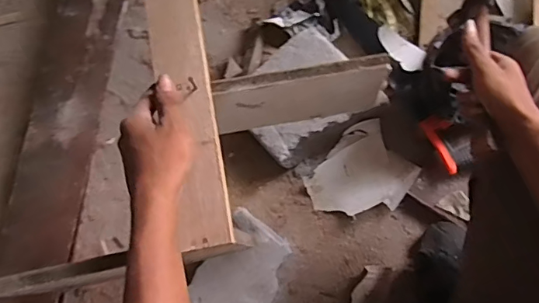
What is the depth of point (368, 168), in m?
0.795
